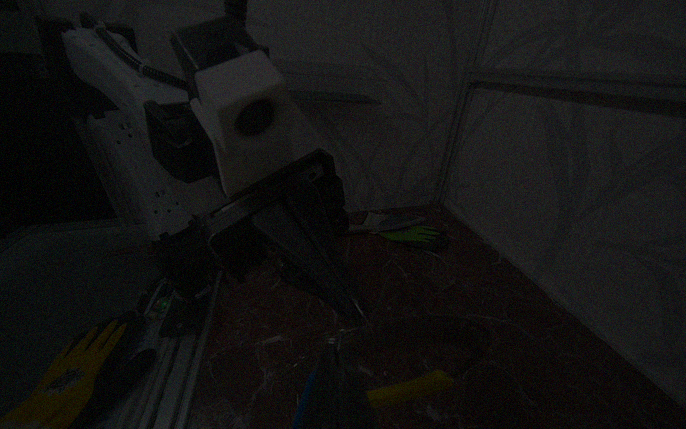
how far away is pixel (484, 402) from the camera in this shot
It's about 356 mm away.
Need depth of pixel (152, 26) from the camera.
The camera is 547 mm from pixel (152, 26).
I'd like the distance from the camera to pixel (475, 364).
401 mm, roughly.
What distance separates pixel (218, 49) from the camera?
Somewhere near 95 mm.
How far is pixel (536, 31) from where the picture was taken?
The depth is 546 mm.
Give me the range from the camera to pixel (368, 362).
Approximately 400 mm.
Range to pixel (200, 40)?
Approximately 95 mm.
